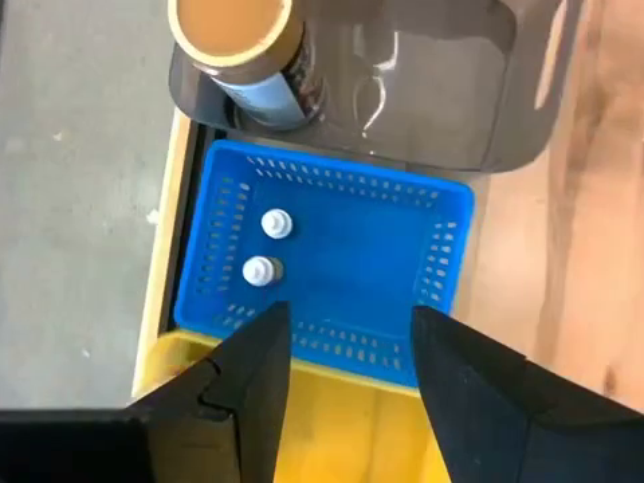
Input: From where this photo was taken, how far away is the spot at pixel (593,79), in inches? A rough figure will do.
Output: 11 in
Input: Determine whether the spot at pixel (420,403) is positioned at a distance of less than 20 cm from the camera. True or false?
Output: false
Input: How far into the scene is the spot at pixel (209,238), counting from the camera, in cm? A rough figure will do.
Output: 27 cm
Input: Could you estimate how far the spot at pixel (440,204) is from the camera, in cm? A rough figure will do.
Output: 26 cm
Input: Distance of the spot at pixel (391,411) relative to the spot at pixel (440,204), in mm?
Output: 142 mm
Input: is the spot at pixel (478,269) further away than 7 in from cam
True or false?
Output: true
